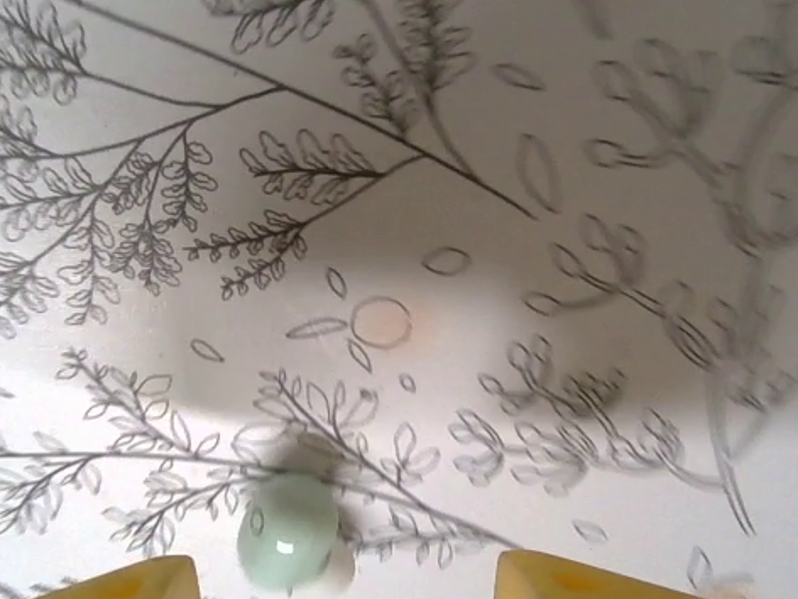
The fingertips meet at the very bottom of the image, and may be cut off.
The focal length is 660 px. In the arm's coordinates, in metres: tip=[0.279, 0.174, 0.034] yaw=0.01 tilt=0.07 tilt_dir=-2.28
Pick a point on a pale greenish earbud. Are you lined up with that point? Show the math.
Pale greenish earbud: at (288, 535)
Going straight down, the gripper lands at: (351, 467)
Error right in the picture ≈ -0.010 m
Error up in the picture ≈ -0.004 m
Picture right, in the arm's axes = (cos(yaw), sin(yaw)) = (cos(0.01), sin(0.01)) = (1.000, 0.010)
Picture up, in the arm's axes = (-sin(yaw), cos(yaw)) = (-0.010, 1.000)
Move = error right × picture right + error up × picture up = -0.010 × (1.000, 0.010) + (-0.004) × (-0.010, 1.000) = (-0.010, -0.004) m
Goal = tip + move = (0.279, 0.174) + (-0.010, -0.004) = (0.269, 0.170) m
Length of the move = √((-0.010)² + (-0.004)²) = 0.011 m
Lined up (within 0.02 m)? 0.011 < 0.02, so yes
